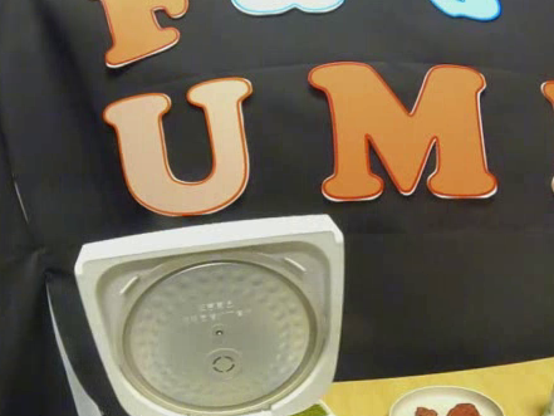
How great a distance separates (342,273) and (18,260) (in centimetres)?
82.4

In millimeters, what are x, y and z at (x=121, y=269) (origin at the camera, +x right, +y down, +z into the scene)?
(-134, 58, 324)

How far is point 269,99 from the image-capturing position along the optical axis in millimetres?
761

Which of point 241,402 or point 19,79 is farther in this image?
point 19,79

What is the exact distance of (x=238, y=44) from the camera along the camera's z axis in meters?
0.760

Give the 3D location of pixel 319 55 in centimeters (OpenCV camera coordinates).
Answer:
(9.2, -33.8, 73.1)

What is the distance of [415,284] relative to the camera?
74.6 cm

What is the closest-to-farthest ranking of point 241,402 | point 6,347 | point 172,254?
point 172,254, point 241,402, point 6,347

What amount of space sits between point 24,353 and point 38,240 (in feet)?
1.078

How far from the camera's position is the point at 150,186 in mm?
836

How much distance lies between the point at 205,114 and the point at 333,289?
1.862 ft

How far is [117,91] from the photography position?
0.817 metres

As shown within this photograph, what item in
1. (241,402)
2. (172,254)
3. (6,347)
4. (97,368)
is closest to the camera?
(172,254)

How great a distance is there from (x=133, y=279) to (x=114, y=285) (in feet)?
0.065

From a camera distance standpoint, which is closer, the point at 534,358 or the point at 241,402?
the point at 241,402

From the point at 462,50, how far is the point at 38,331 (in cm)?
122.3

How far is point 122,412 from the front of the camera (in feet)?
3.077

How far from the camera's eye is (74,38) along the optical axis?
801mm

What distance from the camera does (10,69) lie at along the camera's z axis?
0.811 metres

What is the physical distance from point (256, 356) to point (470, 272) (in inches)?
21.67

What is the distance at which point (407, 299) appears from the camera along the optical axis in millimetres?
748

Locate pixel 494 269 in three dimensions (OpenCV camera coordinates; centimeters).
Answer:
(45.4, 11.5, 73.8)
